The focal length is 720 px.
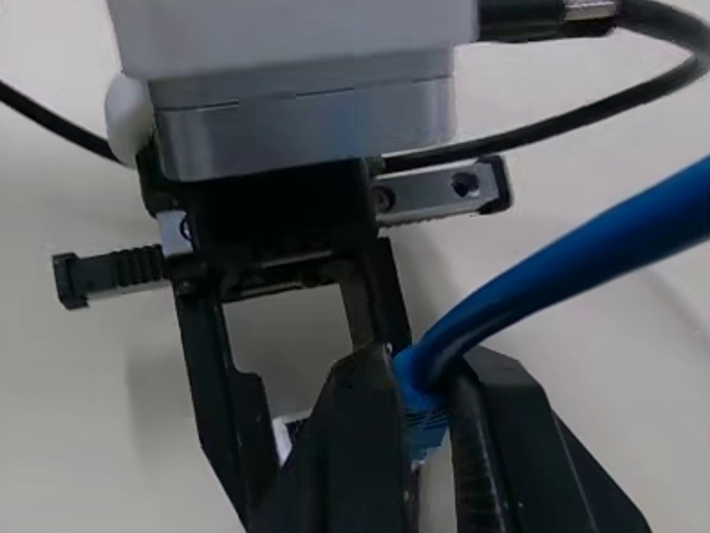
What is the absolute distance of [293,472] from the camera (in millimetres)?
70

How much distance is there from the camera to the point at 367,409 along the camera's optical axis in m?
0.075

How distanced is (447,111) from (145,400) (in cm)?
13.1

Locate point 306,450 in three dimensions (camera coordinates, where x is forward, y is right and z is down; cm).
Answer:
(7.2, -0.5, 1.9)

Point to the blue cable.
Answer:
(642, 212)

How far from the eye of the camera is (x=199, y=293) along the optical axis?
15.0cm

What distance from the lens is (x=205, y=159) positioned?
0.103 m

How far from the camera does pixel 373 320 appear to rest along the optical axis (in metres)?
0.159

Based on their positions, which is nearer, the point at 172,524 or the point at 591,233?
the point at 591,233

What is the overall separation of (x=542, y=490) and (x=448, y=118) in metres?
0.060

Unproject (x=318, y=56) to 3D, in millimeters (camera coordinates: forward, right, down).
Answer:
(97, -5, -28)

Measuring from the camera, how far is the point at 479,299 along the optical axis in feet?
0.246

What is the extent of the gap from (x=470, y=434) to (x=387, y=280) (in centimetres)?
8.5

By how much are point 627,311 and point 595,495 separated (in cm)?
17.1

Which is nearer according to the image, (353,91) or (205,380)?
(353,91)

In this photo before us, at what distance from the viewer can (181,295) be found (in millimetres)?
151

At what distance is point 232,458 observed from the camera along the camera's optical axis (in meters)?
0.143
